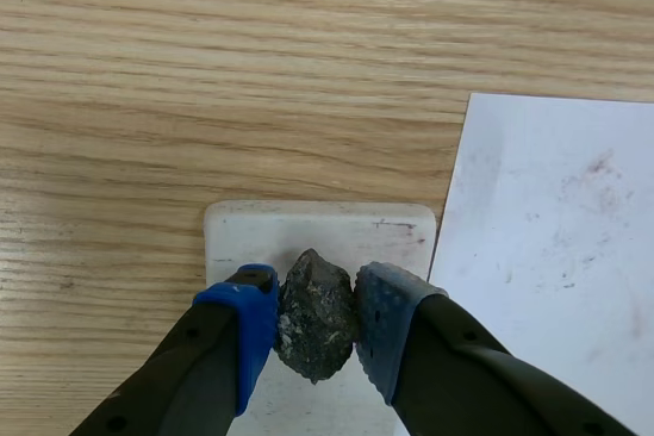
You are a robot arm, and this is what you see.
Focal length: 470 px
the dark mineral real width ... 2.5 cm
